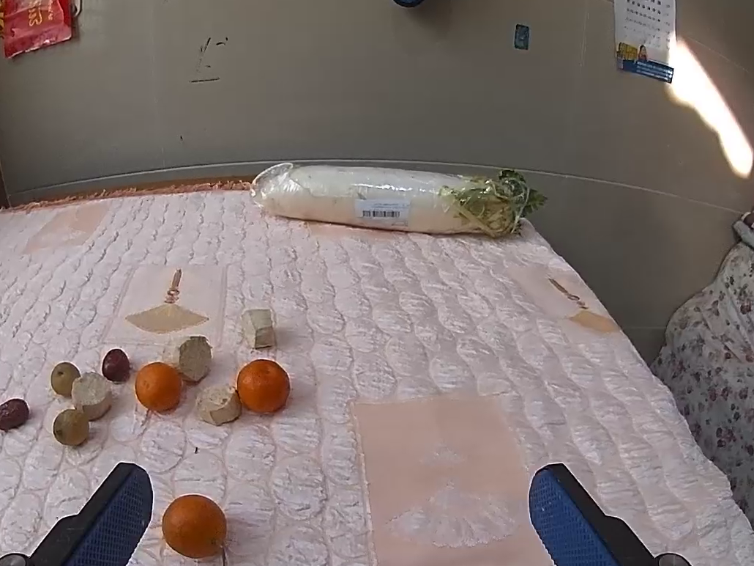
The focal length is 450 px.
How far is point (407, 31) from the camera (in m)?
0.631
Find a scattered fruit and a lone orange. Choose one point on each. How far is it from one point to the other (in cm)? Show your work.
Scattered fruit: at (159, 386), depth ≈ 27.5 cm
Lone orange: at (195, 525), depth ≈ 19.5 cm
Difference across the image ≈ 7.5 cm
Depth difference = 27.5 - 19.5 = 8.0 cm
Distance = sqrt(difference across the image^2 + depth difference^2) = sqrt(7.5^2 + 8.0^2) = 11.0 cm
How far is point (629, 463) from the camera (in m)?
0.246
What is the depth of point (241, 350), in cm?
33.9
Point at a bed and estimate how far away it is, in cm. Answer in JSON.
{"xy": [446, 347], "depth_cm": 34.5}
